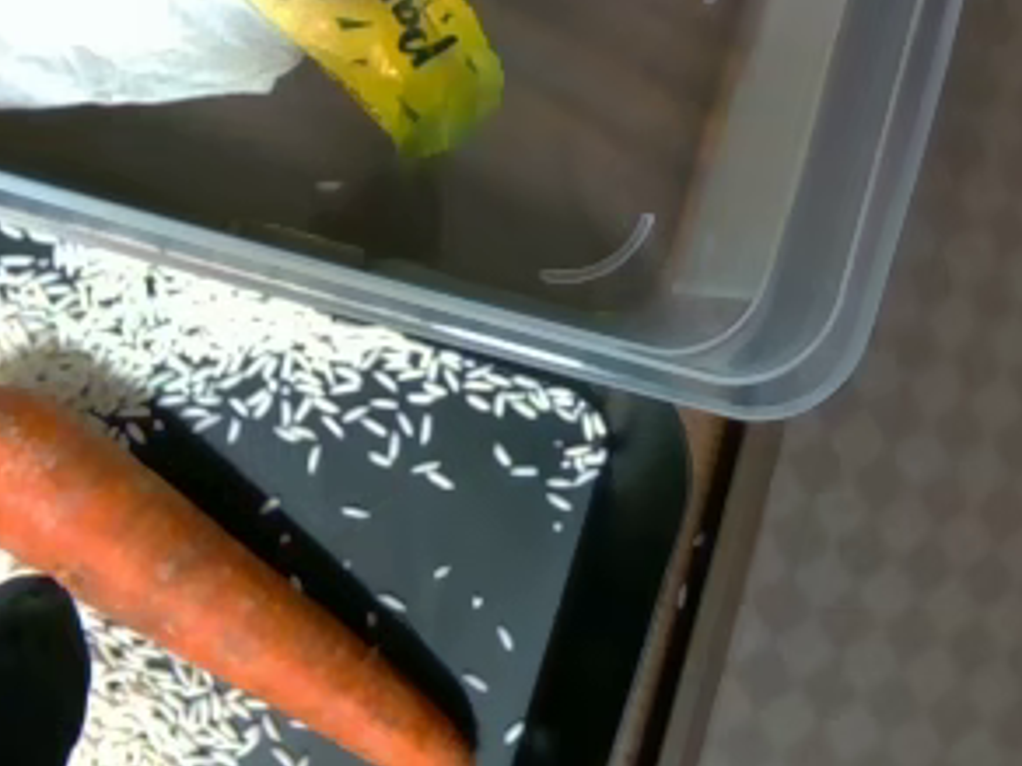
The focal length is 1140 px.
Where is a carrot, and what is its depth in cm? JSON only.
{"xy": [75, 508], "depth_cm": 22.0}
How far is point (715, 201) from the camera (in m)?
0.26
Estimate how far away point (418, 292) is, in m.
0.17
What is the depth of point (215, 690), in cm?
25.0
